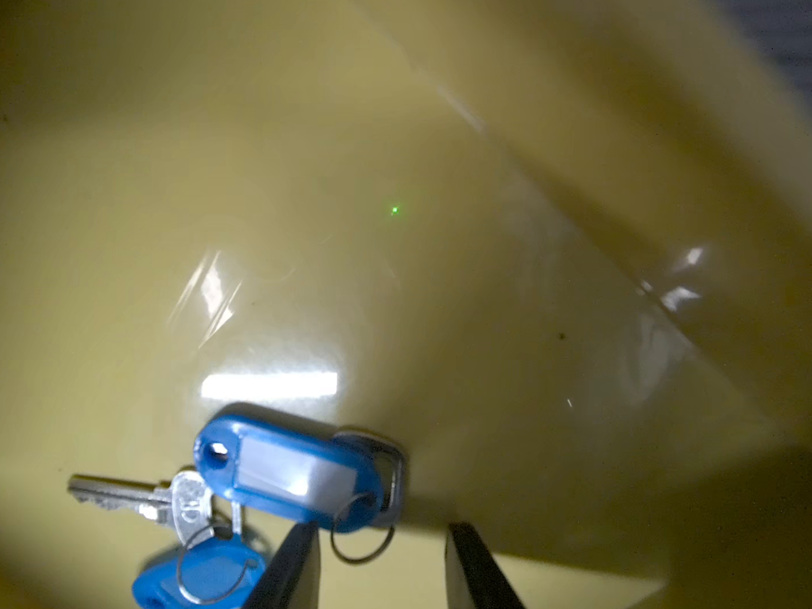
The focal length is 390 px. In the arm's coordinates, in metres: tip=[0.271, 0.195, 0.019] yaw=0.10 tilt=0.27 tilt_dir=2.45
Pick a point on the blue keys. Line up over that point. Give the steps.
Blue keys: at (288, 472)
Where the gripper would land: (398, 526)
Offset right in the image ≈ -0.027 m
Offset up in the image ≈ 0.015 m
Image right, in the arm's axes = (cos(yaw), sin(yaw)) = (cos(0.10), sin(0.10)) = (0.995, 0.100)
Image up, in the arm's axes = (-sin(yaw), cos(yaw)) = (-0.100, 0.995)
Move = offset right * image right + offset up * image up = -0.027 * (0.995, 0.100) + 0.015 * (-0.100, 0.995) = (-0.028, 0.012) m
New position = tip + move = (0.271, 0.195) + (-0.028, 0.012) = (0.243, 0.207) m
Distance to move = sqrt((-0.028)^2 + 0.012^2) = 0.030 m
Lined up already (within 0.02 m)? 0.030 >= 0.02, so no
